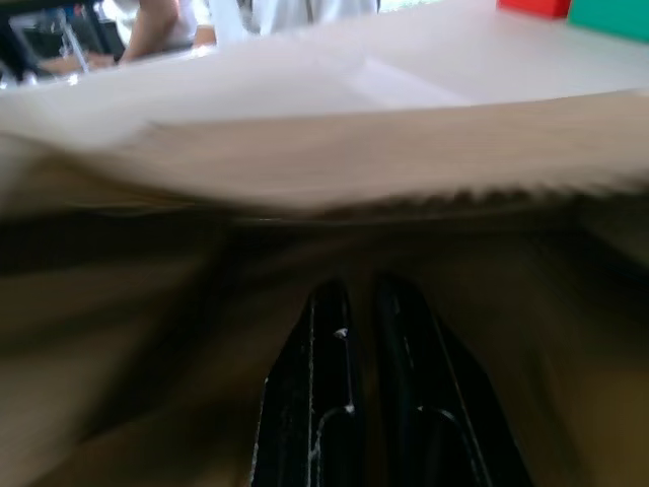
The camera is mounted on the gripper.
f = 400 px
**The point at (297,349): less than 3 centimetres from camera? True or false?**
False.

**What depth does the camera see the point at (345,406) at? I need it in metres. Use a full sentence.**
The camera sees the point at (345,406) at a depth of 0.060 metres.

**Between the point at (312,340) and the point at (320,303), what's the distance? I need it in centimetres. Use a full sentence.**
The vector from the point at (312,340) to the point at (320,303) has a length of 1.1 centimetres.

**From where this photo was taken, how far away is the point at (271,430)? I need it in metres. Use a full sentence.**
From the lens, the point at (271,430) is about 0.059 metres away.

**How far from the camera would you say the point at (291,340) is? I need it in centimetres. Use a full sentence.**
The point at (291,340) sits 7.5 centimetres from the camera.

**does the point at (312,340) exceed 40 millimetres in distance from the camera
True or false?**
True.

